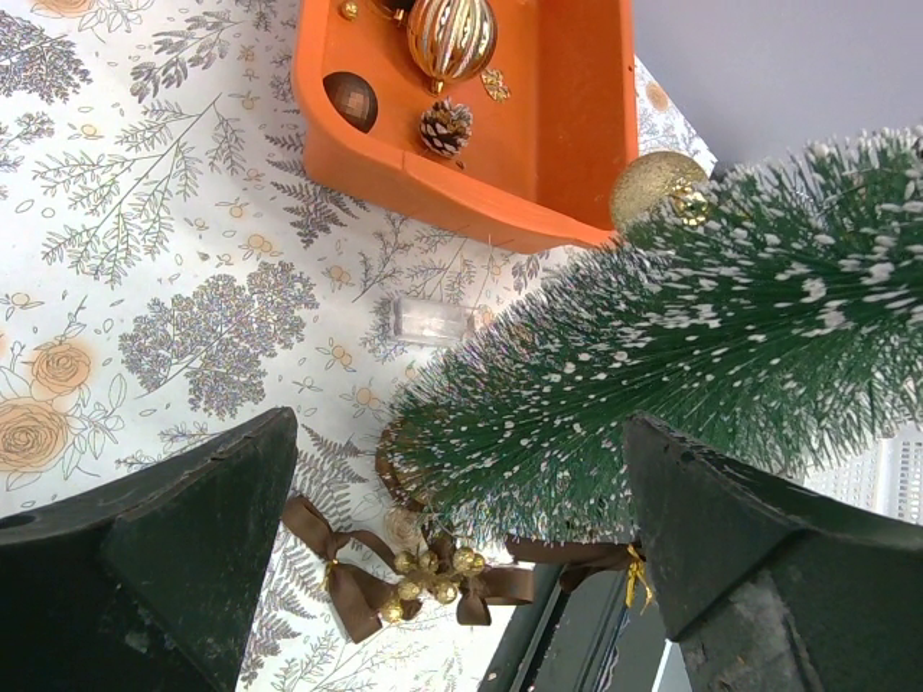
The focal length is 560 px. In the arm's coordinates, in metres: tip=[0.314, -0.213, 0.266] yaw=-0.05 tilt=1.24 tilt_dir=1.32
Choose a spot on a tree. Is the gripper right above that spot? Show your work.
Tree: at (757, 327)
Spot straight below the gripper: (253, 486)
Offset right in the image ≈ 0.062 m
Offset up in the image ≈ 0.024 m
Image right, in the arm's axes = (cos(yaw), sin(yaw)) = (cos(-0.05), sin(-0.05)) = (0.999, -0.050)
Image up, in the arm's axes = (-sin(yaw), cos(yaw)) = (0.050, 0.999)
Move = offset right * image right + offset up * image up = 0.062 * (0.999, -0.050) + 0.024 * (0.050, 0.999) = (0.063, 0.021) m
New position = tip + move = (0.314, -0.213) + (0.063, 0.021) = (0.377, -0.192) m
Distance to move = sqrt(0.063^2 + 0.021^2) = 0.066 m
Lined up (within 0.02 m)? 0.066 >= 0.02, so no
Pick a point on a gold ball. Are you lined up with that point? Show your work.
Gold ball: at (658, 173)
Spot straight below the gripper: (253, 486)
Offset right in the image ≈ 0.077 m
Offset up in the image ≈ 0.100 m
Image right, in the arm's axes = (cos(yaw), sin(yaw)) = (cos(-0.05), sin(-0.05)) = (0.999, -0.050)
Image up, in the arm's axes = (-sin(yaw), cos(yaw)) = (0.050, 0.999)
Move = offset right * image right + offset up * image up = 0.077 * (0.999, -0.050) + 0.100 * (0.050, 0.999) = (0.082, 0.096) m
New position = tip + move = (0.314, -0.213) + (0.082, 0.096) = (0.396, -0.117) m
Distance to move = sqrt(0.082^2 + 0.096^2) = 0.126 m
Lined up (within 0.02 m)? 0.126 >= 0.02, so no
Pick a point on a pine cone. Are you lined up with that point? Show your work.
Pine cone: at (443, 123)
Spot straight below the gripper: (253, 486)
Offset right in the image ≈ 0.101 m
Offset up in the image ≈ 0.286 m
Image right, in the arm's axes = (cos(yaw), sin(yaw)) = (cos(-0.05), sin(-0.05)) = (0.999, -0.050)
Image up, in the arm's axes = (-sin(yaw), cos(yaw)) = (0.050, 0.999)
Move = offset right * image right + offset up * image up = 0.101 * (0.999, -0.050) + 0.286 * (0.050, 0.999) = (0.115, 0.281) m
New position = tip + move = (0.314, -0.213) + (0.115, 0.281) = (0.429, 0.068) m
Distance to move = sqrt(0.115^2 + 0.281^2) = 0.304 m
Lined up (within 0.02 m)? 0.304 >= 0.02, so no
